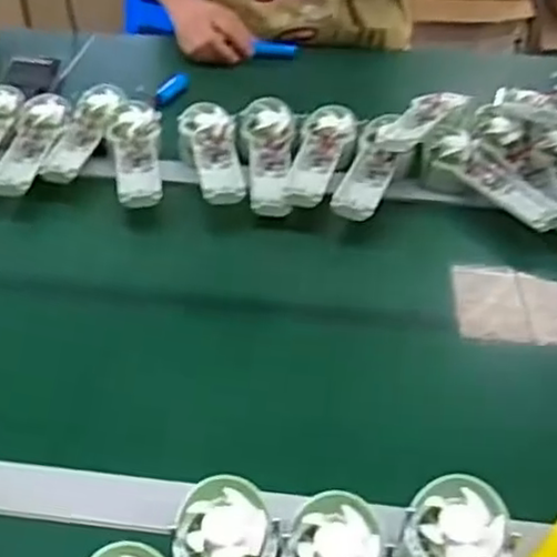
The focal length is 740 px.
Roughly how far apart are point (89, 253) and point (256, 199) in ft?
0.828

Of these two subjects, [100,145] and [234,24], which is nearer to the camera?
[100,145]

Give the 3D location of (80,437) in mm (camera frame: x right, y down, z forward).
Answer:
(-275, 221, 1006)

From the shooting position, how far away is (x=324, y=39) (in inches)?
43.64

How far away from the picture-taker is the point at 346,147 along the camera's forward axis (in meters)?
0.816

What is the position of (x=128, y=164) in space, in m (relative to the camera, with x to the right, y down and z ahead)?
(-0.164, -0.124, 0.803)

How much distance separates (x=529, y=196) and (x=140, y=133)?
0.417 meters

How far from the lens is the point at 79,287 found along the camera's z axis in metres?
0.935

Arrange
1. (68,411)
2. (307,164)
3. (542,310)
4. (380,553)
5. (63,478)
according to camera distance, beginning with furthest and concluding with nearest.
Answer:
(68,411), (307,164), (542,310), (63,478), (380,553)

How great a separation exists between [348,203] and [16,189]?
0.341 metres

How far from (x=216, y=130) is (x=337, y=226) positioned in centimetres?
17.2

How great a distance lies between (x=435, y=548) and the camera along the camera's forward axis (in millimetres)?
450

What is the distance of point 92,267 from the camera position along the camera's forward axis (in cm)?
91.8

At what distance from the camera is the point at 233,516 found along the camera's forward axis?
44.0 cm

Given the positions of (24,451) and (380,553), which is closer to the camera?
(380,553)

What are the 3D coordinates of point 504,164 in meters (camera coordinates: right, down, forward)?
(0.240, -0.121, 0.805)

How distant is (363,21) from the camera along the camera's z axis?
1.097 m

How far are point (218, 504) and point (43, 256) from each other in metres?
0.501

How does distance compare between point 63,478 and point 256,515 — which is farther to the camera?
point 63,478

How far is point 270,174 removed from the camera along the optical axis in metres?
0.803

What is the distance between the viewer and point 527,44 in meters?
2.332

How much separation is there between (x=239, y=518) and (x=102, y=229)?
0.493 metres

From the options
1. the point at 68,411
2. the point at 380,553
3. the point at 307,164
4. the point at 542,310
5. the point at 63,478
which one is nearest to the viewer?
the point at 380,553
